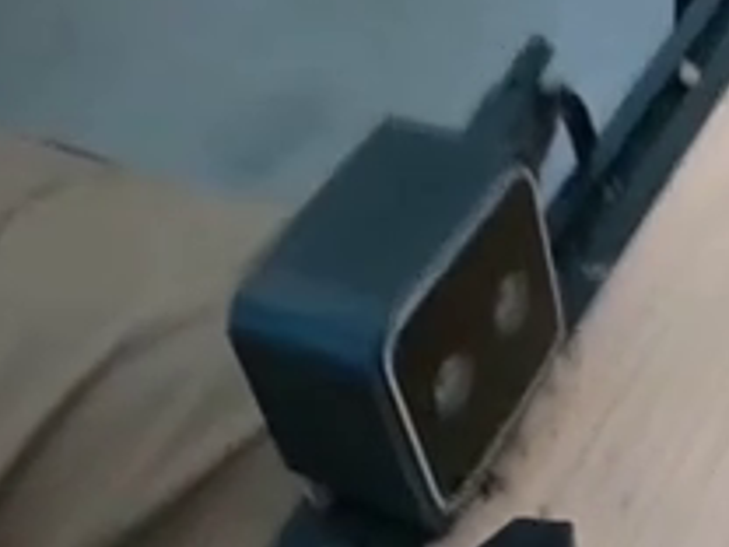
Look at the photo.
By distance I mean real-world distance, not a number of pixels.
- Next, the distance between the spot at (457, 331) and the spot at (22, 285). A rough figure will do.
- About 43 centimeters, straight-line.
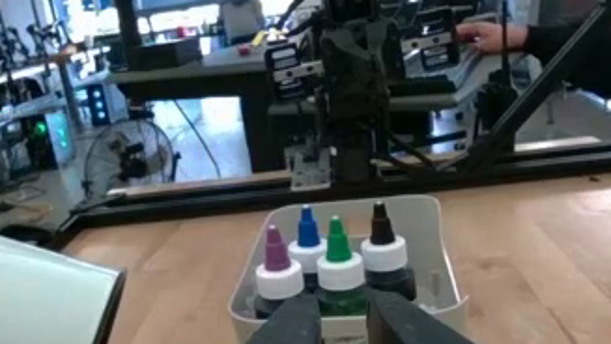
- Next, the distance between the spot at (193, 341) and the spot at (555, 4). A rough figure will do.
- About 336 centimeters, straight-line.
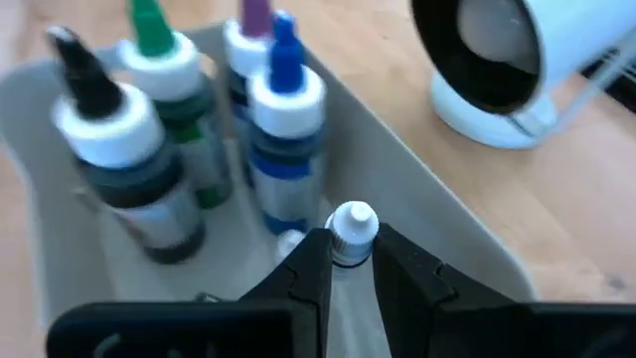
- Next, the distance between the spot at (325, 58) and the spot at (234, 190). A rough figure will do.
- About 16 centimeters, straight-line.
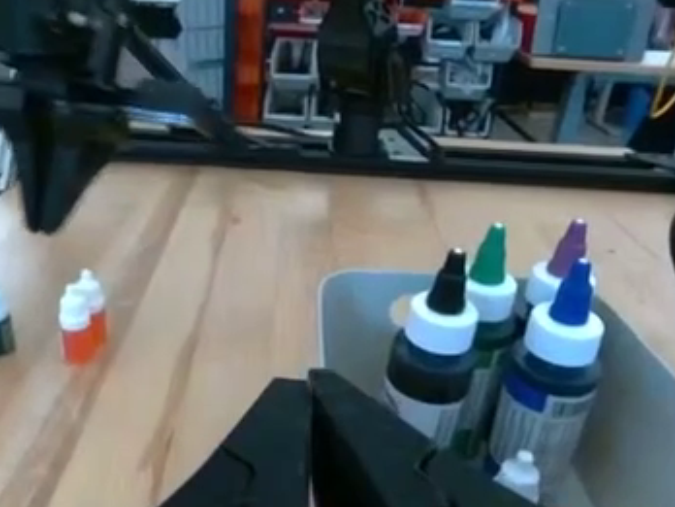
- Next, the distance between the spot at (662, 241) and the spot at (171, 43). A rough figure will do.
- About 249 centimeters, straight-line.
